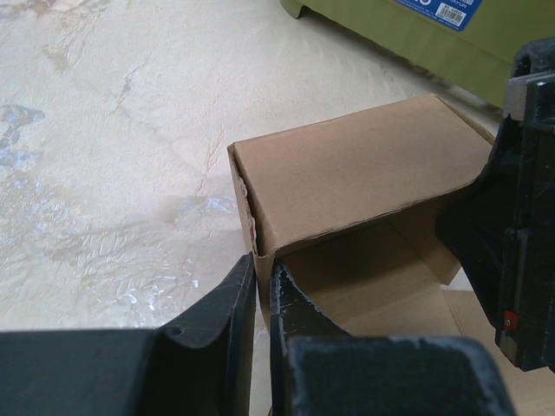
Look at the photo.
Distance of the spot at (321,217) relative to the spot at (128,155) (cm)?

18.8 cm.

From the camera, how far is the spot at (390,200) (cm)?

12.7 cm.

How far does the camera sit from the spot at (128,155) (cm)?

25.2 cm.

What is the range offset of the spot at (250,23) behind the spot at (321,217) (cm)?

18.7 cm.

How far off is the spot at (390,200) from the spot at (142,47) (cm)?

27.1 cm.

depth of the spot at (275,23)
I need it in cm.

31.3 cm.

